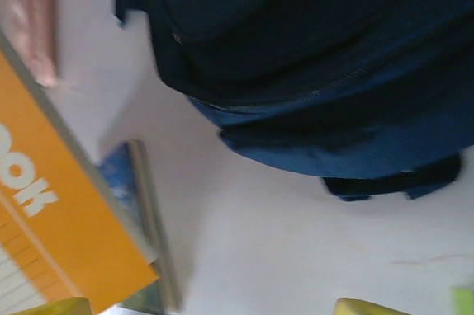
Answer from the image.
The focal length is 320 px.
> After a vertical flip (top swapped with bottom), which half of the image would the book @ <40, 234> be in, right or left?
Left
> Relative to the dark navy fabric backpack @ <350, 92>, is steering to the left a move away from or toward it?
Away from
